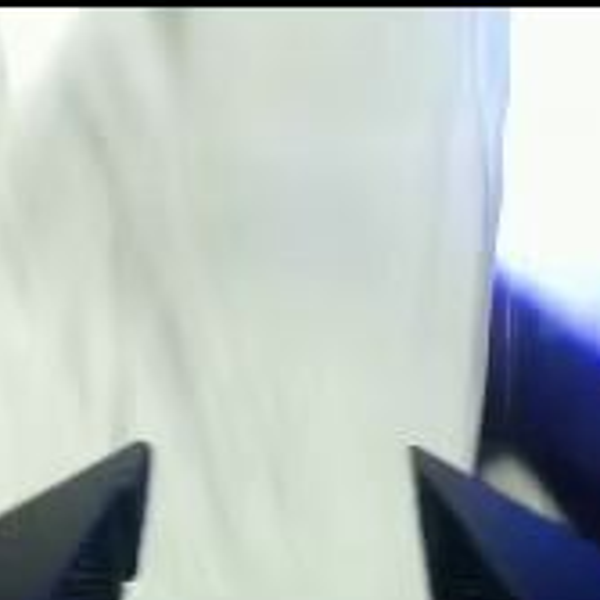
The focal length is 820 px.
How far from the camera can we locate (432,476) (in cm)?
15.0

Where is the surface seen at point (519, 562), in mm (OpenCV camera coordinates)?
(30, 36, 114)

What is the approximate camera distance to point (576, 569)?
11.1cm

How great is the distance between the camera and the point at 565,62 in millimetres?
308

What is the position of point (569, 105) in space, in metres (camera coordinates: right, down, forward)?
(0.097, -0.070, 0.310)

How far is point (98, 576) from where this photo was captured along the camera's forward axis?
13.2 centimetres

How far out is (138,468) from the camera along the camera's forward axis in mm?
152

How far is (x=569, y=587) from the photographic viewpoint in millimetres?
106

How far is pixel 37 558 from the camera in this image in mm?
108

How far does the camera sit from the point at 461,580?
0.134 metres

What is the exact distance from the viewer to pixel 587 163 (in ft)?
1.019

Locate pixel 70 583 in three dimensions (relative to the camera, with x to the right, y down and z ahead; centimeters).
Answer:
(-3.4, 4.2, 11.8)
